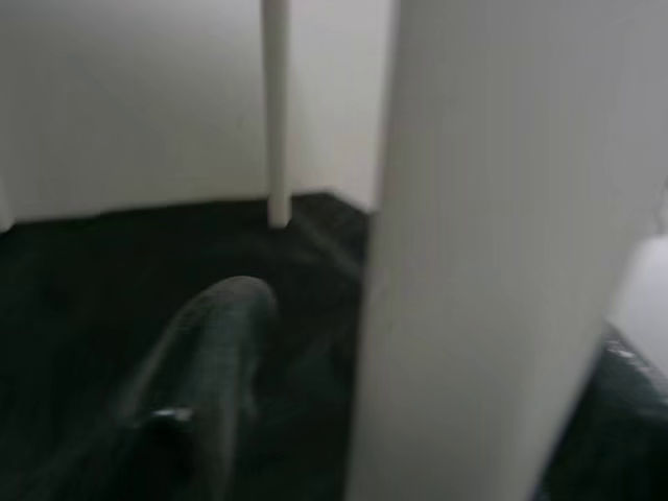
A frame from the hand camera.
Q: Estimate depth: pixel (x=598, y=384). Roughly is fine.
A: approx. 6 cm
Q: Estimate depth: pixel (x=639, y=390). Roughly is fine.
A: approx. 6 cm
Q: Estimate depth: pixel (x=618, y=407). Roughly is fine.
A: approx. 6 cm
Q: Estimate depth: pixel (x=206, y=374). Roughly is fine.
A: approx. 6 cm
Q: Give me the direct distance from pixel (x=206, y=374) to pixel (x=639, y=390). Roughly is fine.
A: approx. 6 cm
